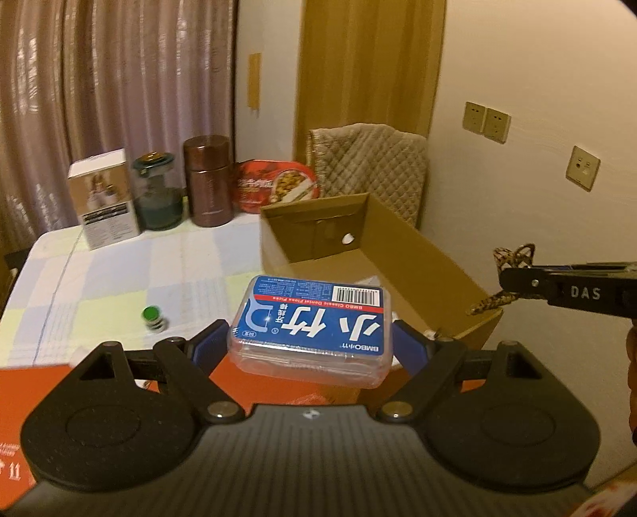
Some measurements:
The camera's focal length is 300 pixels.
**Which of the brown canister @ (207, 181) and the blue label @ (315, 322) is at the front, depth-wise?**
the blue label

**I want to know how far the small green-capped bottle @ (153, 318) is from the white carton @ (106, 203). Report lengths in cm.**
31.5 centimetres

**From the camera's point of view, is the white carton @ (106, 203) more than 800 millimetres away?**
no

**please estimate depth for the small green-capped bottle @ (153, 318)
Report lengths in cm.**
39.2 centimetres

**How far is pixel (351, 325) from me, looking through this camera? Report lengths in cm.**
14.1 centimetres

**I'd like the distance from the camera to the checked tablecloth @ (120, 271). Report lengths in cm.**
50.7 centimetres

